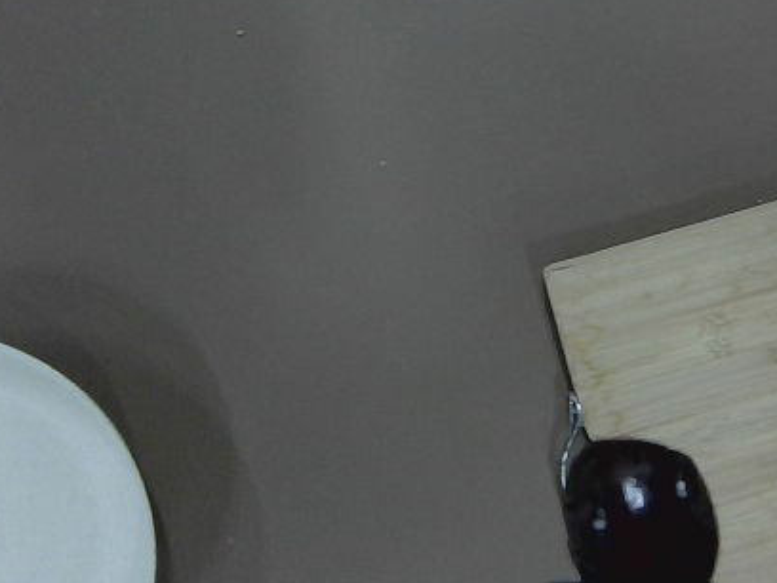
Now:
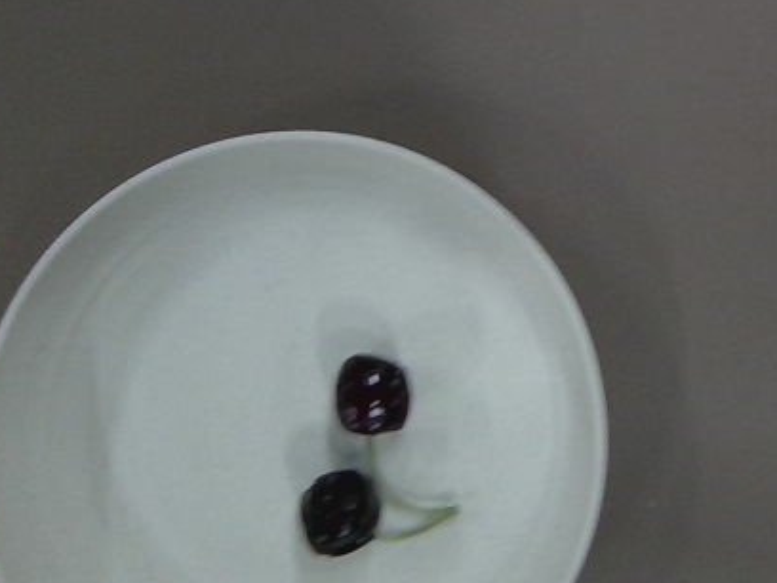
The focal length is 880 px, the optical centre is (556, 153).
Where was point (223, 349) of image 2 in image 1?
out of view
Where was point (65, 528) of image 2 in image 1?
out of view
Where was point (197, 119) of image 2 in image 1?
out of view
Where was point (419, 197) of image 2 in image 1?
out of view
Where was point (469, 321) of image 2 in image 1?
[51, 443]
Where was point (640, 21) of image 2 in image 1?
[145, 188]
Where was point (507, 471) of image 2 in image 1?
[104, 546]
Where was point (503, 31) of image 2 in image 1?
[39, 220]
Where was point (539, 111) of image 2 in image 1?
[80, 273]
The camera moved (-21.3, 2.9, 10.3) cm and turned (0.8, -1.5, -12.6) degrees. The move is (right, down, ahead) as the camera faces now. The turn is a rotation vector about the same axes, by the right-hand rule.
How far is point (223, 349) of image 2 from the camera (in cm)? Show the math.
In image 1: out of view, so can't triangulate
Depth by eye: about 29.5 cm
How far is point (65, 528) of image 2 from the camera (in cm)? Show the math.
In image 1: out of view, so can't triangulate
Depth by eye: about 27.8 cm
